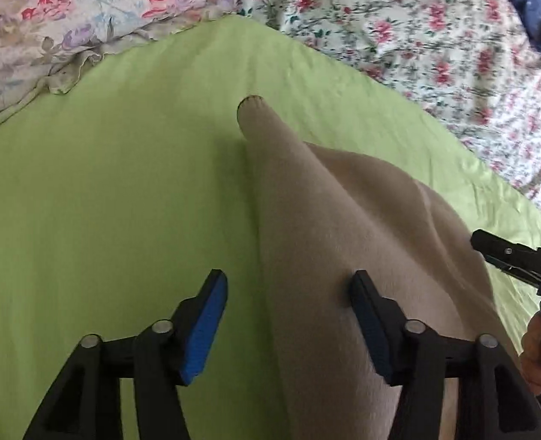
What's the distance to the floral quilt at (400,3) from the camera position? approximately 27 centimetres
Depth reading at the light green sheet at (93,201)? approximately 15 centimetres
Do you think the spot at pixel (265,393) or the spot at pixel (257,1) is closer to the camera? the spot at pixel (265,393)
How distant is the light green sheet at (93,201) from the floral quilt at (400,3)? approximately 46 centimetres
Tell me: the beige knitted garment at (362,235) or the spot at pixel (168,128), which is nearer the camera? the beige knitted garment at (362,235)
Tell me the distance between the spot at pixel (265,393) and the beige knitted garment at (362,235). approximately 11 centimetres
